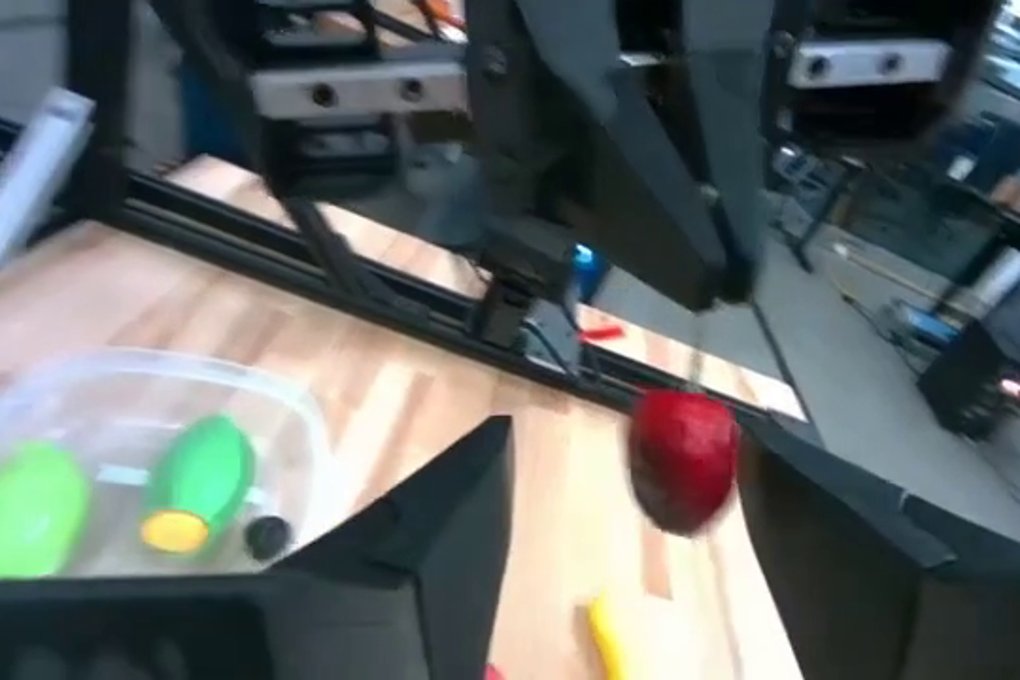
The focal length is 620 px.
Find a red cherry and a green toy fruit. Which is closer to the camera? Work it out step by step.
Red cherry: at (684, 433), depth: about 10.0 cm
Green toy fruit: at (201, 478), depth: about 32.4 cm
Comparison: 10.0 < 32.4
Answer: red cherry
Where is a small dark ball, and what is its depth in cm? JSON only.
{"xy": [269, 531], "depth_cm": 34.3}
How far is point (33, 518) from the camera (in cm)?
27.6
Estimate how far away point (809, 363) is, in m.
3.145
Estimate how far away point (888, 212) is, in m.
4.519
